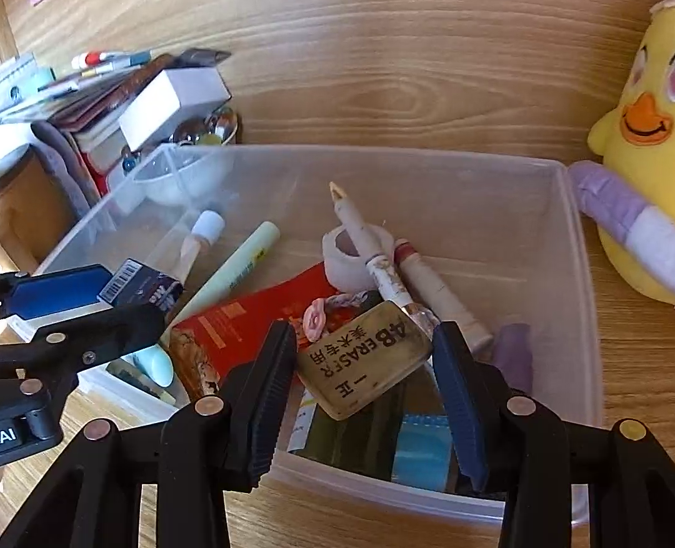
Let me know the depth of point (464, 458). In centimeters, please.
7.6 cm

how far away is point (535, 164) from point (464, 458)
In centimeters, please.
15.0 cm

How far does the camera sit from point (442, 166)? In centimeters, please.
18.7 cm

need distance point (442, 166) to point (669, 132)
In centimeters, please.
11.9 cm

